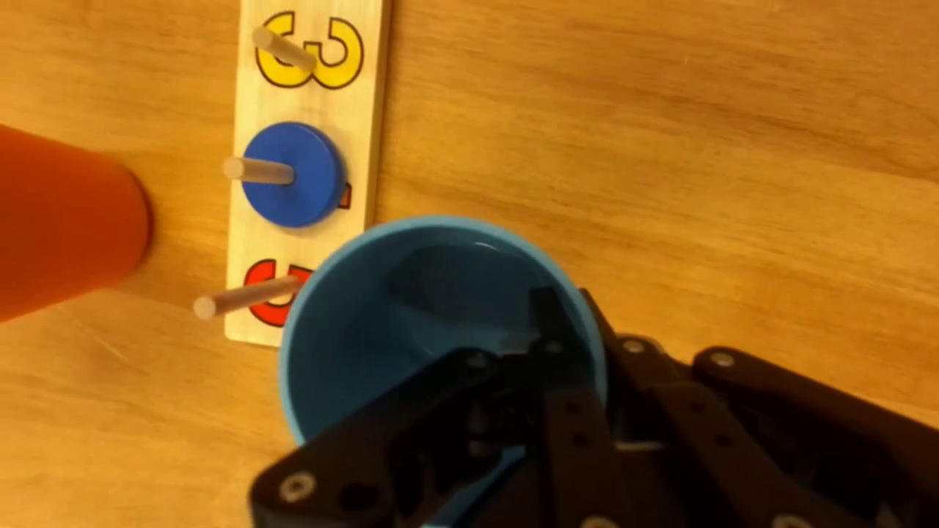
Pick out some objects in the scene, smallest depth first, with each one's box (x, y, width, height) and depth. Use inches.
orange cup: [0, 125, 150, 196], 7.4 in
wooden number peg board: [224, 0, 167, 346], 7.7 in
blue disc: [242, 122, 104, 106], 7.7 in

